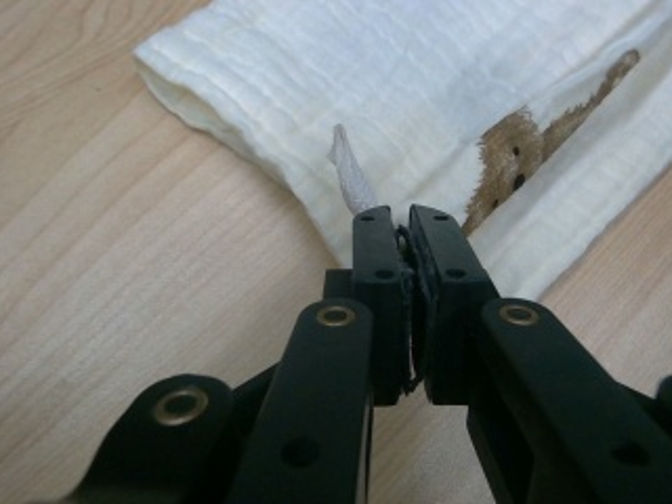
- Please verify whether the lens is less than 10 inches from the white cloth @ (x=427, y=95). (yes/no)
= yes
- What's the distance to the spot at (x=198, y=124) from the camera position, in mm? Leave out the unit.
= 148
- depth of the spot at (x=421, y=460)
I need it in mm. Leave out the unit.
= 115
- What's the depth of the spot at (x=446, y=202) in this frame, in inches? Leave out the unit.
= 5.1
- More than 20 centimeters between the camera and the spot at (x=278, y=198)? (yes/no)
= no
